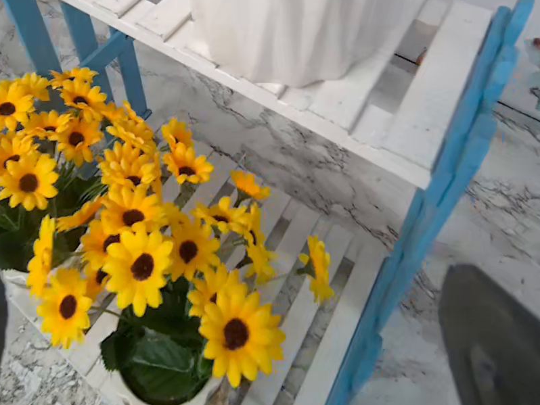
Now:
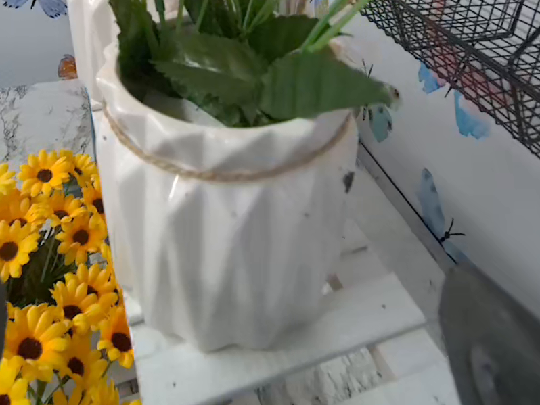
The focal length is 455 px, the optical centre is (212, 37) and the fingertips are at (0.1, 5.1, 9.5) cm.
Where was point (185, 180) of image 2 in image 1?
out of view
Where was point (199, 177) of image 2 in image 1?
out of view
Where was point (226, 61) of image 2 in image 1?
out of view
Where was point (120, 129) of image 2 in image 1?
out of view
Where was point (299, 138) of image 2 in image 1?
out of view
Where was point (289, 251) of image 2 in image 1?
out of view
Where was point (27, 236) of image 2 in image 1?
[37, 161]
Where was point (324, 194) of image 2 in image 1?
out of view
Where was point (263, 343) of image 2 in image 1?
[340, 74]
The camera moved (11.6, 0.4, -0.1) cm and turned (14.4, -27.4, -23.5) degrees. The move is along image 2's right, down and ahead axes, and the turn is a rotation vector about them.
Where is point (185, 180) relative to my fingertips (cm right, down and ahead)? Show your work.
In image 1: out of view, so can't triangulate
Depth ≈ 12.6 cm
Right of the camera ≈ -0.7 cm
Down from the camera ≈ 3.7 cm
Offset = (right, down, depth) - fingertips = (-0.7, 3.7, 12.6) - (0.1, 5.1, 9.5) = (-0.8, -1.4, 3.1) cm
Between the fingers? no
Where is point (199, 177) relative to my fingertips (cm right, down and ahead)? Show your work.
In image 1: out of view, so can't triangulate
Depth ≈ 12.5 cm
Right of the camera ≈ -0.3 cm
Down from the camera ≈ 3.6 cm
Offset = (right, down, depth) - fingertips = (-0.3, 3.6, 12.5) - (0.1, 5.1, 9.5) = (-0.4, -1.5, 3.0) cm
Between the fingers? no
